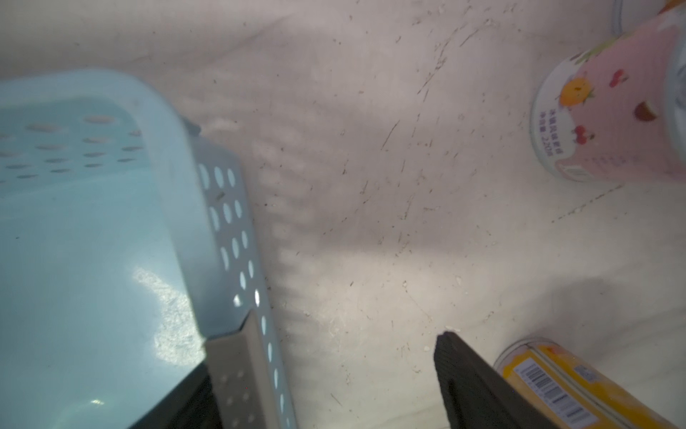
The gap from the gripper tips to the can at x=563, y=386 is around 14 cm.
